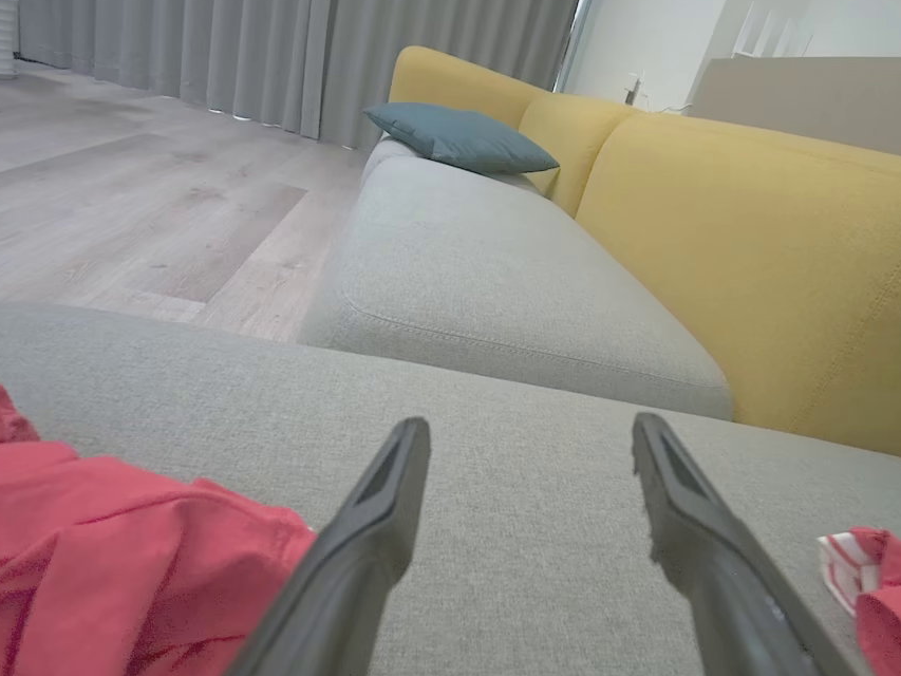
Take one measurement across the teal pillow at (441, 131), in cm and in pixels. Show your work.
True size ≈ 66.0 cm
Opposite edges: (365, 109), (559, 167)
Apparent size = √((559 − 365)² + (167 − 109)²) = 202 px
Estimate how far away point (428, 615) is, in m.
0.21
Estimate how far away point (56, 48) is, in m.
2.71
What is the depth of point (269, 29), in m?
2.86
